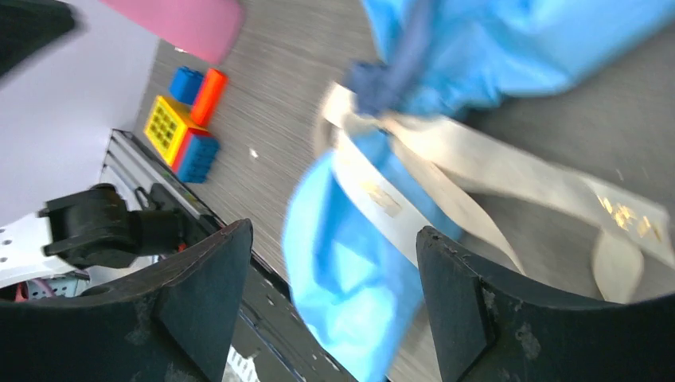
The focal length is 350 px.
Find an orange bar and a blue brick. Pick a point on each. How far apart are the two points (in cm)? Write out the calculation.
Orange bar: pixel (214, 83), depth ≈ 45.1 cm
Blue brick: pixel (184, 89), depth ≈ 46.2 cm
Difference in the image plane ≈ 4.5 cm
Depth difference = 46.2 - 45.1 = 1.1 cm
Straight-line distance = √(difference in the image plane² + depth difference²) = √(4.5² + 1.1²) = 4.6 cm
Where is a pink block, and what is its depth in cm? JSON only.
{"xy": [197, 24], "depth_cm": 41.6}
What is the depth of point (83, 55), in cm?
57.3
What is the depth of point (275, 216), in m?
0.392
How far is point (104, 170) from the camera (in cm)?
67.4
